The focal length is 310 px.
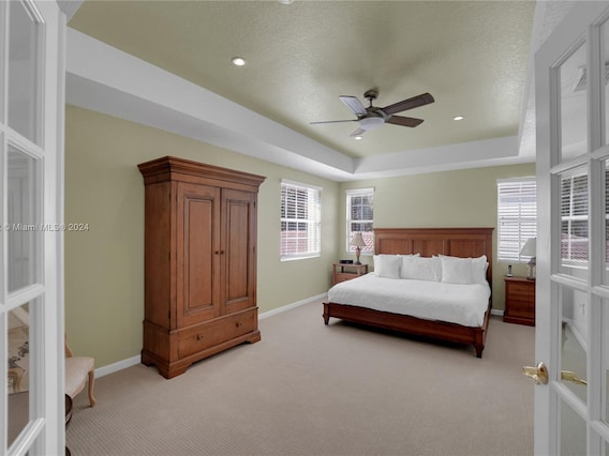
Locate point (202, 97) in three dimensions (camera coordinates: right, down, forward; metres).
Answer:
(-1.03, -1.31, 3.08)

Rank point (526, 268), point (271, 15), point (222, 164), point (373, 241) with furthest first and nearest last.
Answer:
point (373, 241) > point (526, 268) > point (222, 164) > point (271, 15)

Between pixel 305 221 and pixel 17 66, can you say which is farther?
pixel 305 221

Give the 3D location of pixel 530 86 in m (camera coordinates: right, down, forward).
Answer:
(1.86, -1.18, 2.63)

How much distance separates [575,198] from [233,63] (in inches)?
99.6

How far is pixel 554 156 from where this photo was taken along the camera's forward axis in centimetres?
102

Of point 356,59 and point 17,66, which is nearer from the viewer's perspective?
point 17,66

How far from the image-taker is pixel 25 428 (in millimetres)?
678

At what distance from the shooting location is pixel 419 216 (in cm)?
586

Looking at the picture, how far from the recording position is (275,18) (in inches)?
81.5

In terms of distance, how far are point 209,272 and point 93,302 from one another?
1.08m

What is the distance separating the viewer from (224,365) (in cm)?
313

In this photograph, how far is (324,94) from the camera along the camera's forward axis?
318 centimetres

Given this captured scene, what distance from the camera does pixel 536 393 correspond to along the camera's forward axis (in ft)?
3.70

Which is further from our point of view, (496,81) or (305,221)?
(305,221)

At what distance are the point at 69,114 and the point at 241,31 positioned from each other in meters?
1.70

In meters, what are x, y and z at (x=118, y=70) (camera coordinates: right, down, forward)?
(-1.49, -1.26, 2.42)

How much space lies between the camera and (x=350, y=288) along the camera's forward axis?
4.37 m

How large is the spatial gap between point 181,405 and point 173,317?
31.4 inches

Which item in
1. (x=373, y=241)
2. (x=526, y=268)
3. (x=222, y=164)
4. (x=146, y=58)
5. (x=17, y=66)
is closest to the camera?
(x=17, y=66)

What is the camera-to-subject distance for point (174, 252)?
2.94m

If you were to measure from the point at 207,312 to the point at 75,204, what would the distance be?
1.59m

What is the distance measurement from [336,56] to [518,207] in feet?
14.0
